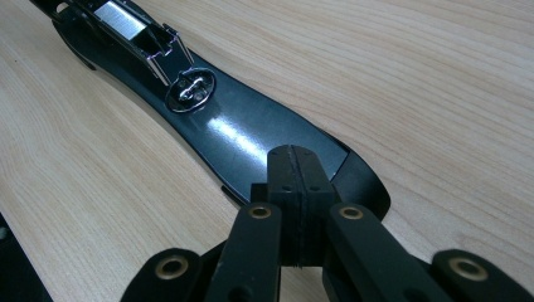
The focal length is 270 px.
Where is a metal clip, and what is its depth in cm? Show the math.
Location: (189, 88)
Opposite edges: (176, 112), (205, 68)
Apparent size = √((205 - 176)² + (112 - 68)²) = 53 px
True size ≈ 2.8 cm
Distance from the camera = focal length · true size / apparent size = 270 · 2.8 / 53 = 14.3 cm
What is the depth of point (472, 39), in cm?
14.8
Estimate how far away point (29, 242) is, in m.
0.137
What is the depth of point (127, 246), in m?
0.129
